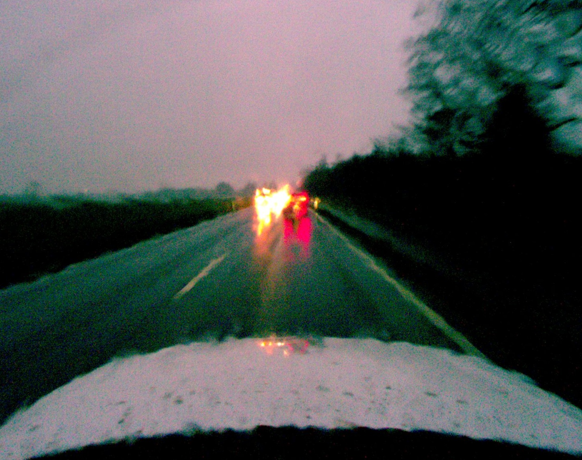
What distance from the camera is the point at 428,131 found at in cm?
2783

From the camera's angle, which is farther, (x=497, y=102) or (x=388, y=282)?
(x=497, y=102)

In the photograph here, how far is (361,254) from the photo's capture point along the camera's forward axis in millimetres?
9435

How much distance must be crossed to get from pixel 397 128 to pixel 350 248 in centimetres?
2629

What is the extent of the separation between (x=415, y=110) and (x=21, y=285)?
42.9 feet

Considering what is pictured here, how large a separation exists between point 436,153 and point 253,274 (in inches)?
820

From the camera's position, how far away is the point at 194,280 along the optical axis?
6.98 m

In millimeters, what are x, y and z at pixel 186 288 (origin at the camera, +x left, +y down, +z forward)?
(1686, 926, 6390)

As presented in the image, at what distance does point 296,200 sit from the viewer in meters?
25.4

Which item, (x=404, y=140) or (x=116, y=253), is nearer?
(x=116, y=253)

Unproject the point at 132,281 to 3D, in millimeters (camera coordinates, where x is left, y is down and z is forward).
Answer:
(2815, 893, 6993)

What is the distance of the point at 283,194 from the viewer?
998 inches

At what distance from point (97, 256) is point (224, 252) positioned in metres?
4.27

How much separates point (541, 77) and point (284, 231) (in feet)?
61.2

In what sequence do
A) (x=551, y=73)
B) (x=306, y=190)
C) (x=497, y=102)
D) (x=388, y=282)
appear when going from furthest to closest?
(x=306, y=190) > (x=497, y=102) > (x=551, y=73) > (x=388, y=282)

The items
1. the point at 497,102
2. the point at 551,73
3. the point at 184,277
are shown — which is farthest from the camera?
the point at 497,102

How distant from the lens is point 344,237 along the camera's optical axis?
12.8m

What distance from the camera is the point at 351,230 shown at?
51.6ft

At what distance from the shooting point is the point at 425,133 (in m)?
27.8

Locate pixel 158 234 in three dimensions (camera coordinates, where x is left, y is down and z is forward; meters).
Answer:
(6.11, 0.19, 17.98)

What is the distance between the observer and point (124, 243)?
47.9 feet

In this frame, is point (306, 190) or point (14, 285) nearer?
point (14, 285)

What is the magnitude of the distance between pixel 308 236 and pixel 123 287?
19.3 m
